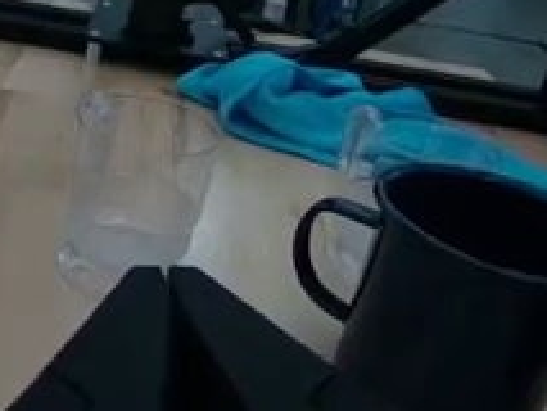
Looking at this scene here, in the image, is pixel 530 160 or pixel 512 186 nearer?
pixel 512 186

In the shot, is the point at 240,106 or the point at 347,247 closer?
the point at 347,247

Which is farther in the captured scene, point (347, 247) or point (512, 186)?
point (347, 247)

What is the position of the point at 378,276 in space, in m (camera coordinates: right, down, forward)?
(0.042, 0.029, 0.368)

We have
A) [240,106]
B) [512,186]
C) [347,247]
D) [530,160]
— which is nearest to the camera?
[512,186]

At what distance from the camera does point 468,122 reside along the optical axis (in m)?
0.814

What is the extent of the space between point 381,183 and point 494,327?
0.080 meters

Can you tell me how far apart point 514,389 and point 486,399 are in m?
0.012

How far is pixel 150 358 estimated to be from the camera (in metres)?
0.077

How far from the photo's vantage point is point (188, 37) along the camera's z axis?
740 millimetres

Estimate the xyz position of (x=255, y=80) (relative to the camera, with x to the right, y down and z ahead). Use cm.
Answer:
(-1.6, -9.8, 66.0)

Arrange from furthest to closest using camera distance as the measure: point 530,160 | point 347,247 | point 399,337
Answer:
point 530,160
point 347,247
point 399,337

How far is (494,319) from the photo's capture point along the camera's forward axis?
34.0 cm

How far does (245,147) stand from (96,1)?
28.7 centimetres

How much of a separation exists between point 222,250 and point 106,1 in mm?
417

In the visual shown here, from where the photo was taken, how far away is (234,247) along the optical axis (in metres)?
0.482

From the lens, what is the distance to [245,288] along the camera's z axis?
0.448m

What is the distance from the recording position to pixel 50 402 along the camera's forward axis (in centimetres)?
6.7

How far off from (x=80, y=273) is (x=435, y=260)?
0.583ft

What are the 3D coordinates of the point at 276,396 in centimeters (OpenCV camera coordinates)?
(0.0, 1.6, 7.2)

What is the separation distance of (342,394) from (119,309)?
28mm

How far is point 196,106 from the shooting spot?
68.4cm

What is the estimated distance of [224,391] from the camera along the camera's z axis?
7.5cm
